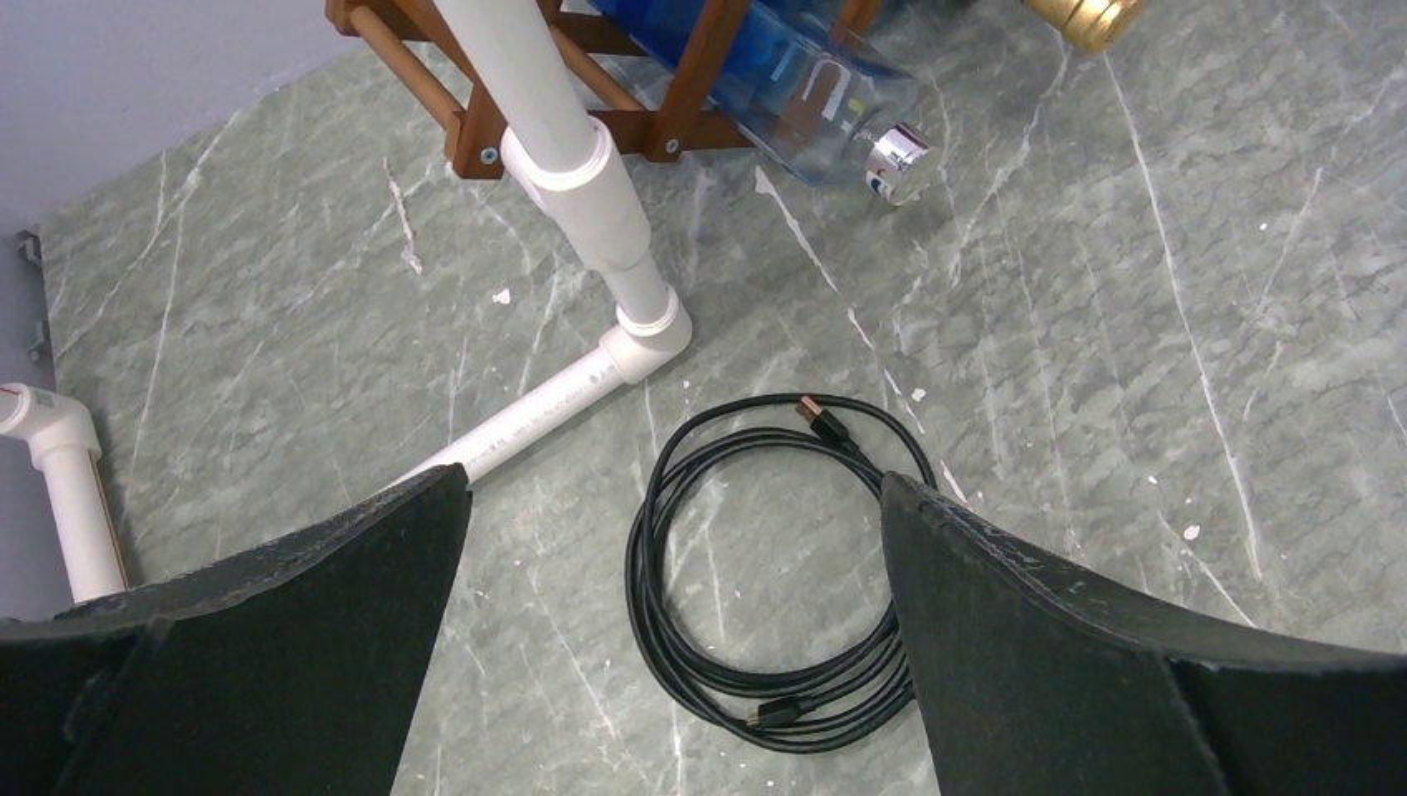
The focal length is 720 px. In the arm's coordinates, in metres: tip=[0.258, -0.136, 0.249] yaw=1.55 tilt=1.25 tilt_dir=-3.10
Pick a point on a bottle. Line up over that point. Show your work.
Bottle: at (813, 95)
Spot straight below the gripper: (770, 597)
Offset right in the picture ≈ 0.034 m
Offset up in the picture ≈ 0.225 m
Picture right, in the arm's axes = (cos(yaw), sin(yaw)) = (cos(1.55), sin(1.55)) = (0.021, 1.000)
Picture up, in the arm's axes = (-sin(yaw), cos(yaw)) = (-1.000, 0.021)
Move = offset right · picture right + offset up · picture up = 0.034 · (0.021, 1.000) + 0.225 · (-1.000, 0.021) = (-0.224, 0.039) m
New position = tip + move = (0.258, -0.136) + (-0.224, 0.039) = (0.034, -0.097) m
Distance to move = √((-0.224)² + 0.039²) = 0.227 m
Lined up before the move (within 0.02 m)? 0.227 ≥ 0.02, so no
